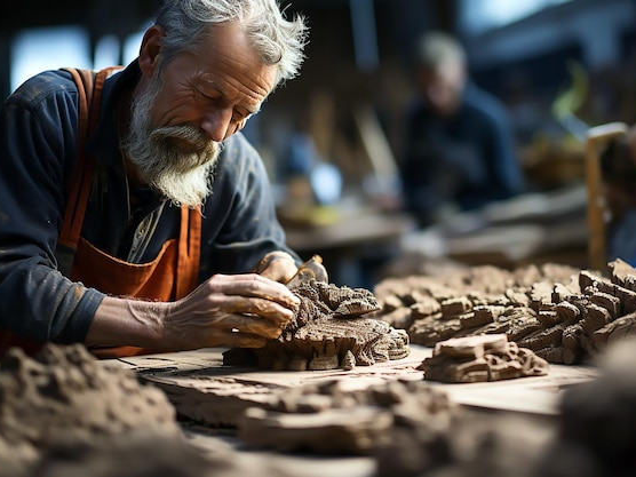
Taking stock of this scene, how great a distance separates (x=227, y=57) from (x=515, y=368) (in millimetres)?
1380

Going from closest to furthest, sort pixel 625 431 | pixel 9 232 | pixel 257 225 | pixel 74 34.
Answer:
pixel 625 431, pixel 9 232, pixel 257 225, pixel 74 34

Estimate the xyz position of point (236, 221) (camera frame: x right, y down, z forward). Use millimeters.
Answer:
(-333, -70, 3401)

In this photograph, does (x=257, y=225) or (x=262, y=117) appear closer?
(x=257, y=225)

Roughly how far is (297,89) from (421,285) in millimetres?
10322

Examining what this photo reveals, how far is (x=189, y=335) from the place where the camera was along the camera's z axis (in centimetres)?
256

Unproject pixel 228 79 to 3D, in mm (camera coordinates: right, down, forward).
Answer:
(-303, -536, 2815)

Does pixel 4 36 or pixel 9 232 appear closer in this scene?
pixel 9 232

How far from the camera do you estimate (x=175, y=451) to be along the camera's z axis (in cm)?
139

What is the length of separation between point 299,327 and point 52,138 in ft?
3.58

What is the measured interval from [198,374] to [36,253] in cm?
67

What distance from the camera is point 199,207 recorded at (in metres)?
3.24

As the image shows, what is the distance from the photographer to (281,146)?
13646 millimetres

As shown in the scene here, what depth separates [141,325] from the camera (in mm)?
2607

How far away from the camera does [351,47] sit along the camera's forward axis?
13.9 m

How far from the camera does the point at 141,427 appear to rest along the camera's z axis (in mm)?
1644

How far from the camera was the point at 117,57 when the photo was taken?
10.2m

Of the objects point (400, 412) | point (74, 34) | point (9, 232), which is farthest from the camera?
point (74, 34)

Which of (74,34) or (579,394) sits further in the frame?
(74,34)

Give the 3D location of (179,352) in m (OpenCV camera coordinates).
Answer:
(-0.53, 0.44, 3.18)

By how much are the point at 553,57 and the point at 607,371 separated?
870 centimetres

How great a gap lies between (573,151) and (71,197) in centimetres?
645

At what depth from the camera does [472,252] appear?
270 inches
